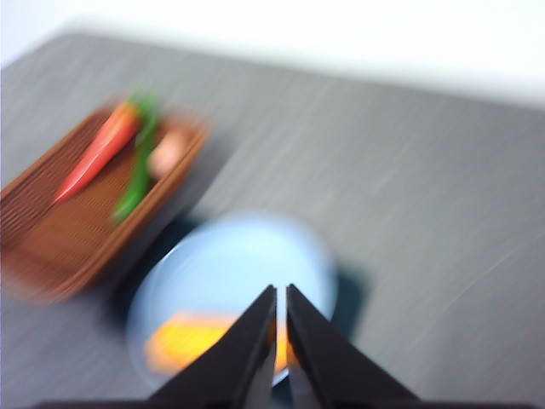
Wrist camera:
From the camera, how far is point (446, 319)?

41.0 cm

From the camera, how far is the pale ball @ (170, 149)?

53.9 cm

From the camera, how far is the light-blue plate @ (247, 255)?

47.0 cm

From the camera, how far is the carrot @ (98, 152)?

54.3 cm

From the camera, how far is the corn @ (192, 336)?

35.7 cm

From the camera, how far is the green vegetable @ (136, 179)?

52.1 cm

